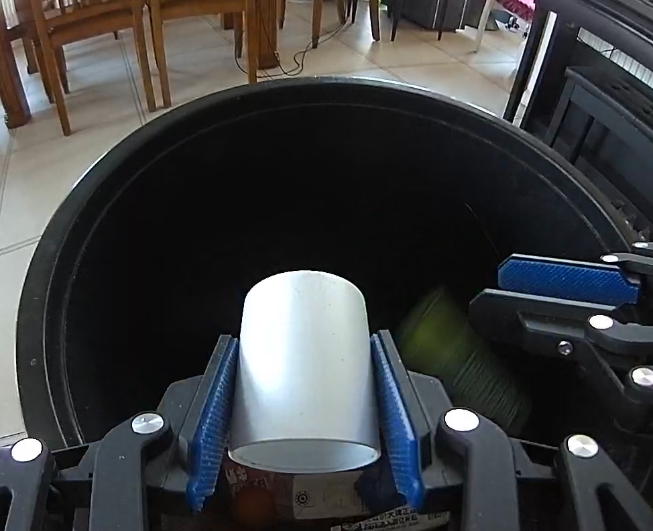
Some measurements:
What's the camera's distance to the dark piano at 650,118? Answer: 92 centimeters or so.
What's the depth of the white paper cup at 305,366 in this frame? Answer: Roughly 10 centimeters from the viewpoint.
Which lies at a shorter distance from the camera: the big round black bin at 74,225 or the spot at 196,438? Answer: The spot at 196,438, it seems.
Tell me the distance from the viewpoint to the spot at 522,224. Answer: The camera is 24 centimeters from the spot at 522,224.
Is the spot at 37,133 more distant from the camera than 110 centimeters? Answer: yes
